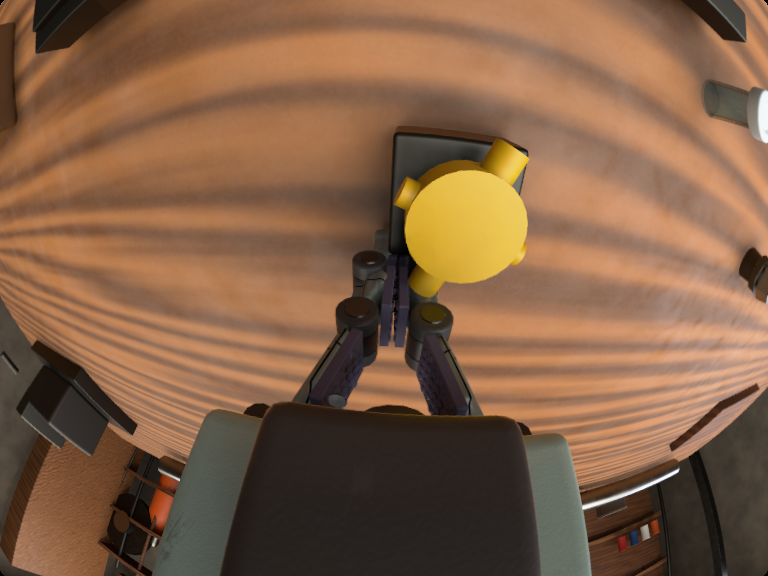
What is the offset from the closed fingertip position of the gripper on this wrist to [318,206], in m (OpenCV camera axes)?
(-0.040, -0.031, 0.003)

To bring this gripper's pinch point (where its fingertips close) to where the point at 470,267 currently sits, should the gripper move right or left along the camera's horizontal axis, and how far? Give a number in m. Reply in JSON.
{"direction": "right", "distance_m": 0.023}

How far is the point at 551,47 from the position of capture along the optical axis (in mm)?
81

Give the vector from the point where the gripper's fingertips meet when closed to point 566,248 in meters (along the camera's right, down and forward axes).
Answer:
(0.101, -0.012, 0.005)

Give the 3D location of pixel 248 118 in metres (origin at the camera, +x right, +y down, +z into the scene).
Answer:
(-0.067, -0.084, 0.114)

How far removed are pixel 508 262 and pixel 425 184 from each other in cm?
3.9

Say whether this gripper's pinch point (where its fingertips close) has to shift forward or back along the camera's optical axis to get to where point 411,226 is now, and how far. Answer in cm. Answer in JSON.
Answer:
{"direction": "back", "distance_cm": 5.2}

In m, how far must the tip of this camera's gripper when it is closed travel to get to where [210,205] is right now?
0.115

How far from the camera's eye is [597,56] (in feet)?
0.254

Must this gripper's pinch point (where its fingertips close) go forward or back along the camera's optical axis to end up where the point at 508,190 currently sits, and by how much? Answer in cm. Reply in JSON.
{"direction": "back", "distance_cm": 6.3}

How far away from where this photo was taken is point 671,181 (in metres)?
0.105

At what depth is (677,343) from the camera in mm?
189

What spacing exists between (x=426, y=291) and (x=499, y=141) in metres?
0.057

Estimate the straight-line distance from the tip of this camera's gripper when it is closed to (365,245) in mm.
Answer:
25

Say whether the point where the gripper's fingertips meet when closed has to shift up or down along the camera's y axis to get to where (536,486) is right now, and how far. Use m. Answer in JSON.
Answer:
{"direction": "down", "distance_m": 0.047}

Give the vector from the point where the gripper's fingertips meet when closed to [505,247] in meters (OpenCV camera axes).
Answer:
(0.034, -0.002, -0.051)

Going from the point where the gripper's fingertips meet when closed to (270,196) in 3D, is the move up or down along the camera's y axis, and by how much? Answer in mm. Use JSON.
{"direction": "up", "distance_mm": 37}

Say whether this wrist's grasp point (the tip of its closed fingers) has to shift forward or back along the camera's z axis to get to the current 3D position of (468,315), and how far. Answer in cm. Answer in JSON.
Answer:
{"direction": "forward", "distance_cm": 4.1}

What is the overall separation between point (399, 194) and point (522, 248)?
0.047 meters

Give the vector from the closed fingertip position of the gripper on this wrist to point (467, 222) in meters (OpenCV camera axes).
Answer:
(0.019, -0.009, -0.055)
